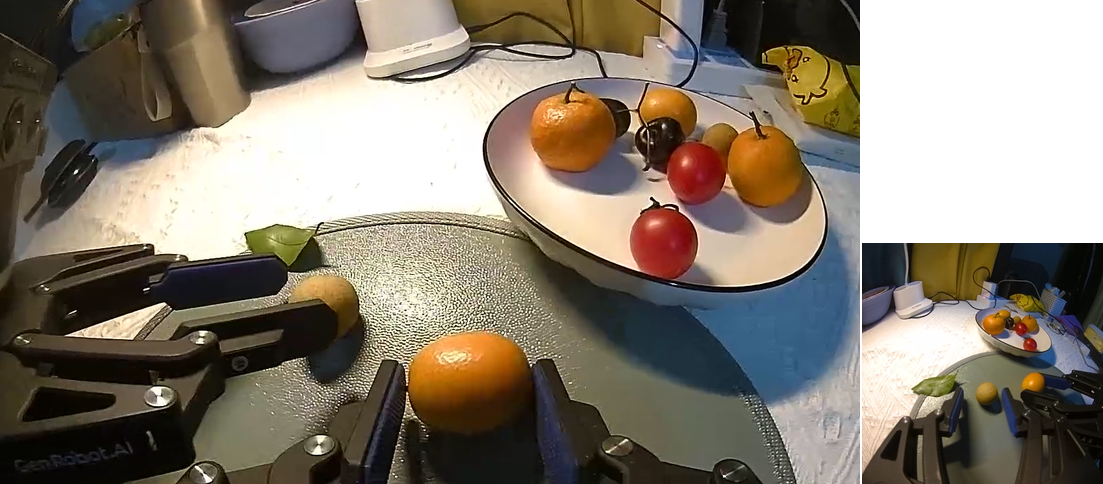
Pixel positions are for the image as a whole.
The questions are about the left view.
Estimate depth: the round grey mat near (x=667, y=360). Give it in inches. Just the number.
5.1
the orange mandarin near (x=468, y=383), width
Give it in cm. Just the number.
3.5
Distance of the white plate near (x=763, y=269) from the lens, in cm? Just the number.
13.6
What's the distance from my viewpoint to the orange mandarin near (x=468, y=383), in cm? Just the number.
10.3
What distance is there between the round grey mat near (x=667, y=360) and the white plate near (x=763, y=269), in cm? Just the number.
6.3
